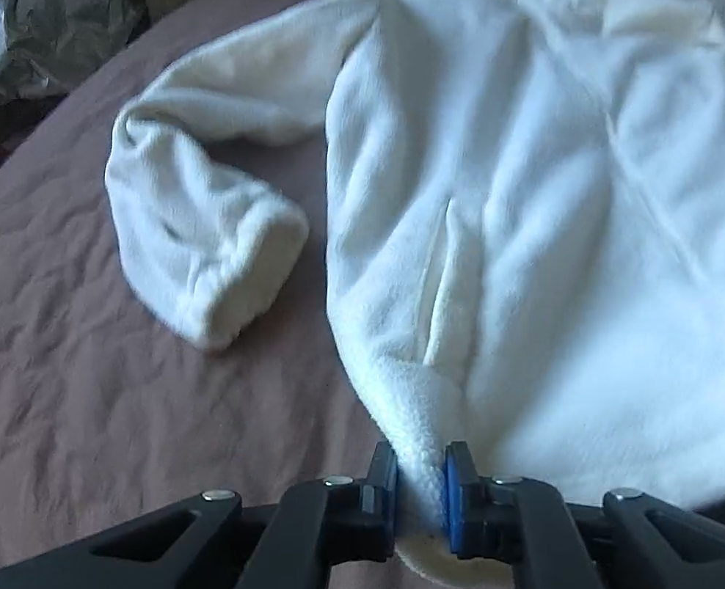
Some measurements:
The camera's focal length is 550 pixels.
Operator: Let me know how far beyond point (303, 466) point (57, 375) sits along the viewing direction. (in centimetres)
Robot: 3.8 centimeters
